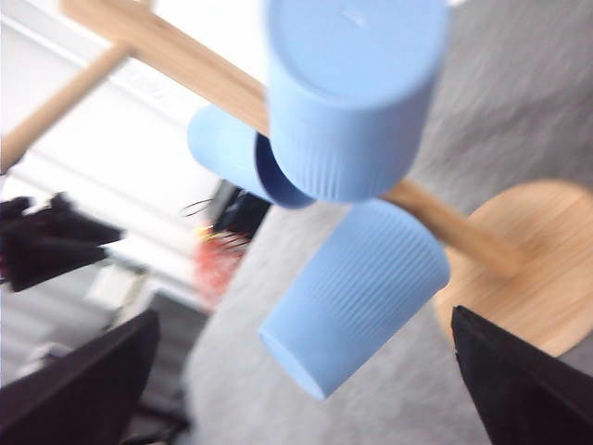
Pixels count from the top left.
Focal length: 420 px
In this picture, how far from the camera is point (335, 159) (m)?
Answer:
Roughly 0.17 m.
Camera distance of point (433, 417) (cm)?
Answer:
About 33 cm.
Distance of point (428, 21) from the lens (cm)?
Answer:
About 13 cm from the camera.
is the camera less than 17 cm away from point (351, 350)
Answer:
no
